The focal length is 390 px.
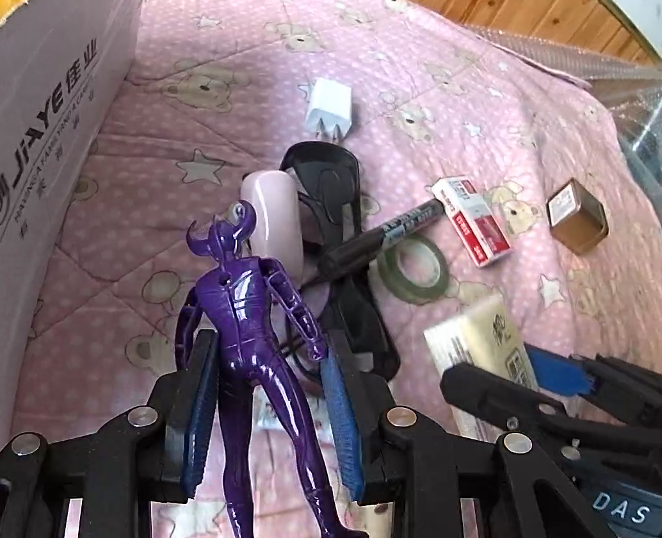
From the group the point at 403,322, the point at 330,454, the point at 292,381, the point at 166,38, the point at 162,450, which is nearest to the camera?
the point at 162,450

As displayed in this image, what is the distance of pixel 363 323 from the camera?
0.191 metres

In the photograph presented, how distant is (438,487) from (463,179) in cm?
26.6

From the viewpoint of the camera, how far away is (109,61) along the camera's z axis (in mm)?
171

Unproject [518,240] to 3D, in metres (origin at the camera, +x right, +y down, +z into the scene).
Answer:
(0.161, -0.021, 0.311)

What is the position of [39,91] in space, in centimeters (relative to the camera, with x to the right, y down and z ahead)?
(-9.9, -6.1, 9.9)

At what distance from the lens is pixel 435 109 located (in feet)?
1.172

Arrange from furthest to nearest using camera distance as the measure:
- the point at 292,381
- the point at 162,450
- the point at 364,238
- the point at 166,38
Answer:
1. the point at 166,38
2. the point at 364,238
3. the point at 292,381
4. the point at 162,450

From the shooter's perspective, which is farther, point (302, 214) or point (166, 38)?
point (166, 38)

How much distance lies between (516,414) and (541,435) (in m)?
0.015

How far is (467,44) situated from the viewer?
498 mm

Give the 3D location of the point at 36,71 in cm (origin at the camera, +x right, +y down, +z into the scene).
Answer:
(-9.5, -6.5, 9.1)

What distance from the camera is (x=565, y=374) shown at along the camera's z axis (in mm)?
171

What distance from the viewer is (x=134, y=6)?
178 mm

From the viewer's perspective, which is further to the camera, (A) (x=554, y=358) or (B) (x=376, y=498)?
(A) (x=554, y=358)

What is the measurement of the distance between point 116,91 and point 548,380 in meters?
0.306

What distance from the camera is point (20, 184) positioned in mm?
105

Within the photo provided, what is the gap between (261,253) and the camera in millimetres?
179

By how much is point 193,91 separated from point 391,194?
0.158 metres

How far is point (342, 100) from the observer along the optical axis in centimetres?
27.2

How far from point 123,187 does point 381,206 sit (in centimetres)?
16.4

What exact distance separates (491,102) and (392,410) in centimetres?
45.5
